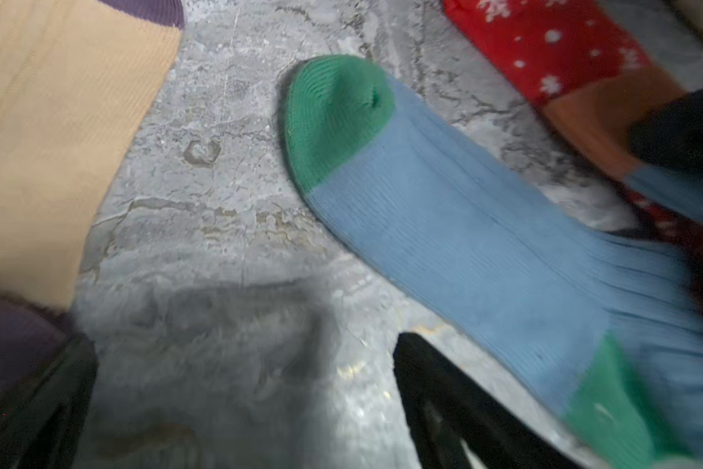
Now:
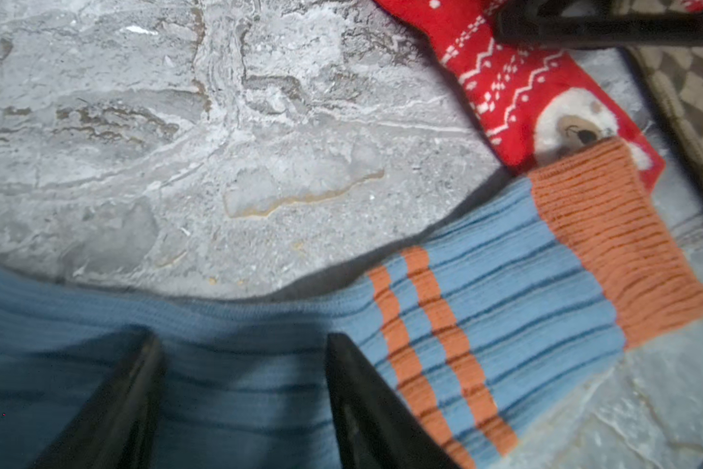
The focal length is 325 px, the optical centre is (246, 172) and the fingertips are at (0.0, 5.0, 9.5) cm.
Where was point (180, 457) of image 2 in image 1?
out of view
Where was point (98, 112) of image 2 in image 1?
[289, 217]
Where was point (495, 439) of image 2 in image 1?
out of view
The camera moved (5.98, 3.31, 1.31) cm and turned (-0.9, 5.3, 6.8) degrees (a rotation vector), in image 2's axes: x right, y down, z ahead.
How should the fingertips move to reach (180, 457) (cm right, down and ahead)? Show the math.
Same point in image 1: out of view, so can't triangulate
Depth ≈ 9.1 cm
Right of the camera ≈ -1.9 cm
Down from the camera ≈ 7.5 cm
Offset = (right, down, depth) − fingertips = (-1.9, 7.5, 9.1) − (0.0, 5.0, 9.5) = (-1.9, 2.5, -0.4) cm
Between the fingers? no
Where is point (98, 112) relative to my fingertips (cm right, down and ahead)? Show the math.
Same point in image 1: (289, 217)
Lens distortion: small
Corrected for the turn = (289, 217) rotated by (0.9, -5.3, -6.8) degrees = (263, 208)
Disparity in x = 263 − 98 = 165 px
Pixels from centre = 263 − 246 = 17 px
Depth = (focal length × move right − pixels from centre × move ahead) ÷ disparity = (325 × 5.98 − 17 × 1.31) ÷ 165 = (1943.5 − 22.27) ÷ 165 = 1921.23 ÷ 165 = 11.6 cm
Right of the camera = (x − centre x) × depth ÷ focal length = (98 − 246) × 11.6 ÷ 325 = -5.3 cm
Down from the camera = (y − centre y) × depth ÷ focal length = (112 − 172) × 11.6 ÷ 325 = -2.1 cm
Offset = (right, down, depth) − fingertips = (-5.3, -2.1, 11.6) − (0.0, 5.0, 9.5) = (-5.3, -7.1, 2.1) cm
Between the fingers? no
